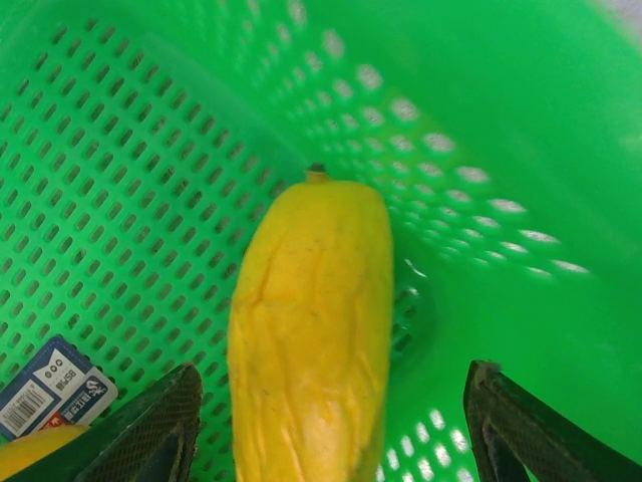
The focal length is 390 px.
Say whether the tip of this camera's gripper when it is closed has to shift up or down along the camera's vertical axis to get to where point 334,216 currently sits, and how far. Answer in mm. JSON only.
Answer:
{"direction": "up", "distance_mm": 41}

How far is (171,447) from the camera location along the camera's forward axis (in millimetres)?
81

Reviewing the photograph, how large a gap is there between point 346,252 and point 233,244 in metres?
0.058

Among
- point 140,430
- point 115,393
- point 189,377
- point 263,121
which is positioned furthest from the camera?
point 115,393

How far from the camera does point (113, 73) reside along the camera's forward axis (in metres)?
0.135

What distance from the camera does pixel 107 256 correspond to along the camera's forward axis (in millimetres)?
148

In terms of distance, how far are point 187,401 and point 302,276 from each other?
3.8 cm

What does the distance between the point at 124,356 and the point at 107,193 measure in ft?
0.212

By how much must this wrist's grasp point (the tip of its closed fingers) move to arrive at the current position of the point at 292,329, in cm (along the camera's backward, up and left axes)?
(0.0, 1.3, 1.0)

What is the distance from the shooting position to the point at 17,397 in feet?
0.514

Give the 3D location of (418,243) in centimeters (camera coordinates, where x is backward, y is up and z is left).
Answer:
(-13.0, -0.1, -3.1)

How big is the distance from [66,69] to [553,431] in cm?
17.2

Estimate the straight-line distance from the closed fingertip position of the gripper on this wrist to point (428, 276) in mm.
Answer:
60

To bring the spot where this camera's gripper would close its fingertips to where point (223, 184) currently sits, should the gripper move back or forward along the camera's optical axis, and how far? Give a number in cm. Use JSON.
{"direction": "forward", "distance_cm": 4.6}

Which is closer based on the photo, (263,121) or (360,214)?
(360,214)

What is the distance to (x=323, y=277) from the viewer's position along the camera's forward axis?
99 millimetres

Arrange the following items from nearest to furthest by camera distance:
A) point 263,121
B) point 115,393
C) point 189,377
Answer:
point 189,377
point 263,121
point 115,393

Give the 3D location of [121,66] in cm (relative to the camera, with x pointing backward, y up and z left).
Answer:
(-13.5, 6.1, 7.0)

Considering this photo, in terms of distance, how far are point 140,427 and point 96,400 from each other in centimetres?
11.2

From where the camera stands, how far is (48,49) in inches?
5.24

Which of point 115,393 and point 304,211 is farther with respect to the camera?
point 115,393

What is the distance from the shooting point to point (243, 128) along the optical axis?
13.7 centimetres

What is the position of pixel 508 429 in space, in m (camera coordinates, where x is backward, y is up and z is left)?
(-0.073, -0.035, -0.034)

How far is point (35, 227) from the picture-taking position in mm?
147

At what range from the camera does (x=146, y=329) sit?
15.3cm

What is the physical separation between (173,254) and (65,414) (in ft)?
0.267
